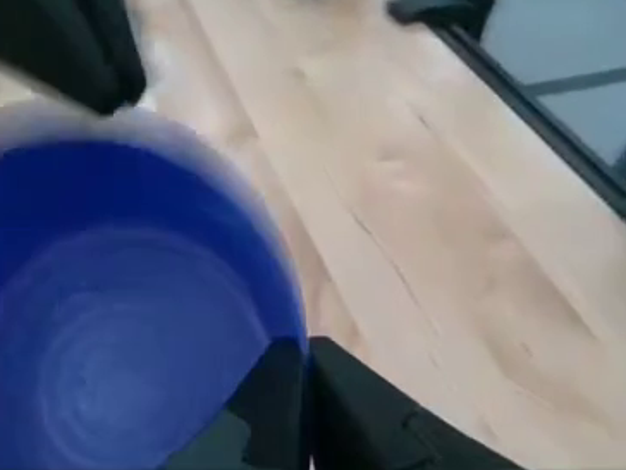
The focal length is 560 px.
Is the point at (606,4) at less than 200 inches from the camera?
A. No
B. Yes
B

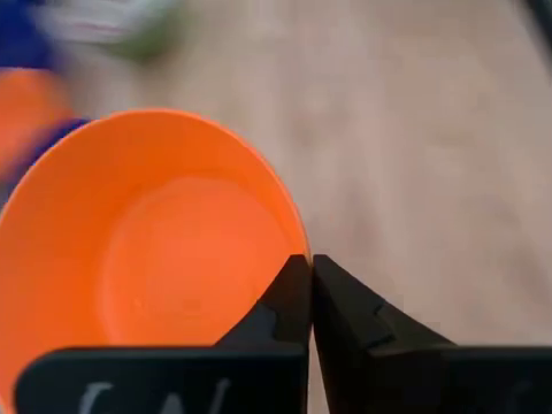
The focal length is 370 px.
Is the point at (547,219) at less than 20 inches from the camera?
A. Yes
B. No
A

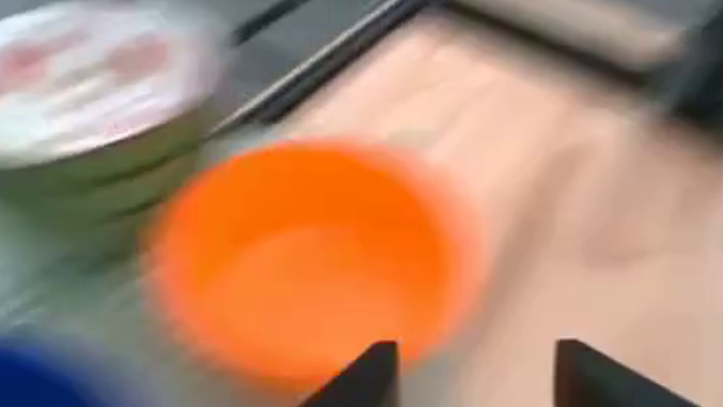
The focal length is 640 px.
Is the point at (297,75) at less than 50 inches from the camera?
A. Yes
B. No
A

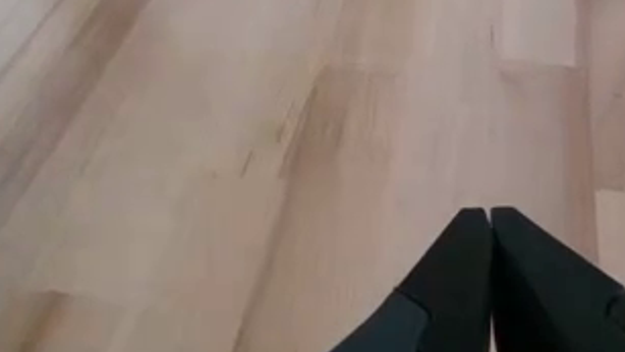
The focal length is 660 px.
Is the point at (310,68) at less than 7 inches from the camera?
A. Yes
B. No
B

